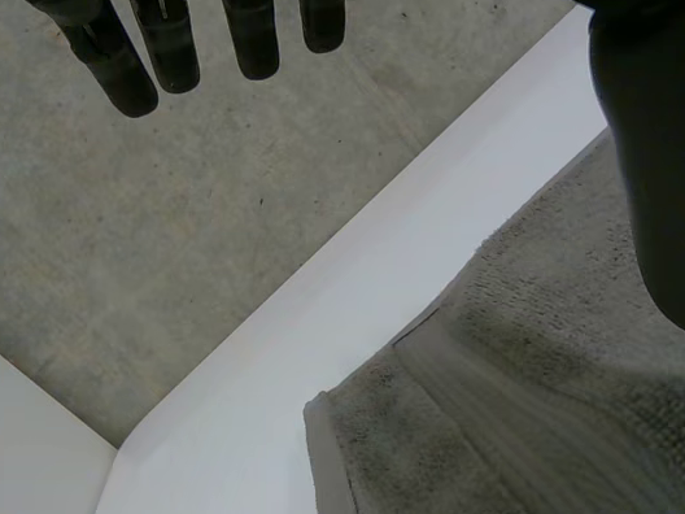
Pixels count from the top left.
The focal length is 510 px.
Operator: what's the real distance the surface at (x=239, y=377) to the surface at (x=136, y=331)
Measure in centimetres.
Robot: Approximately 19.5 cm.
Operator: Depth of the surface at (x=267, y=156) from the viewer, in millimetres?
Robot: Approximately 651 mm.
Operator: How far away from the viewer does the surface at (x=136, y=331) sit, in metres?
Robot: Approximately 0.646 m.
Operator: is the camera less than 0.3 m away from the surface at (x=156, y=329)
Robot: No.
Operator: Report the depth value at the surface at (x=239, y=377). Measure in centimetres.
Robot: Approximately 53.1 cm.
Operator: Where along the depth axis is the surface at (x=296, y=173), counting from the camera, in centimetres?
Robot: Approximately 66.3 cm.
